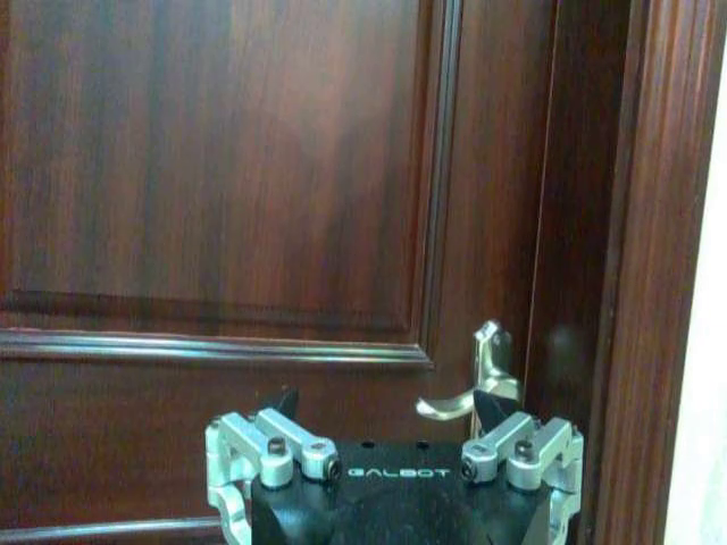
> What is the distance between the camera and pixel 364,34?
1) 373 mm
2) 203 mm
1)
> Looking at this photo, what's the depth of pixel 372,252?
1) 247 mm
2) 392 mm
2)
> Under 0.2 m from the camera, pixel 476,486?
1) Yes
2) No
1)
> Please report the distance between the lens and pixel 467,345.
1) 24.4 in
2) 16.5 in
2)
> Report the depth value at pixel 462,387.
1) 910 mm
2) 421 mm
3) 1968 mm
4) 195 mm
2)
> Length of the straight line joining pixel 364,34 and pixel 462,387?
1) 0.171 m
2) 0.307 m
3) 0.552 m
2)
